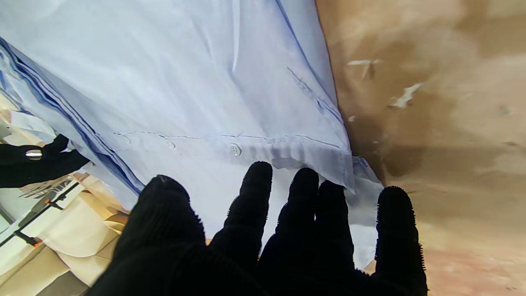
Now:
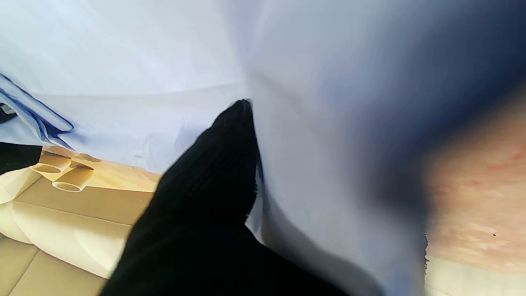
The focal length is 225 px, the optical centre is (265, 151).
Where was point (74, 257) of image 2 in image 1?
out of view
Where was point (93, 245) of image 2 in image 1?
out of view
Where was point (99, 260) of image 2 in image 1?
out of view
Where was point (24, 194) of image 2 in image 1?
[102, 253]
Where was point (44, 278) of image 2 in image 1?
out of view
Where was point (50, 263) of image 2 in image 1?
out of view
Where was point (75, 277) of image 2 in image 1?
out of view
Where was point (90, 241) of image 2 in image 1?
out of view
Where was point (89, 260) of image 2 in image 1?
out of view
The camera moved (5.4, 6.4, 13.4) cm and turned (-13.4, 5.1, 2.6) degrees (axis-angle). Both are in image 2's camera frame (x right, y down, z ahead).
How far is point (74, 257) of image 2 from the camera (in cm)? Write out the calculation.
In image 1: out of view, so can't triangulate
Estimated depth ≈ 36.6 cm
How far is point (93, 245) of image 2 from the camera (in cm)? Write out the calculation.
In image 1: out of view, so can't triangulate
Estimated depth ≈ 35.7 cm
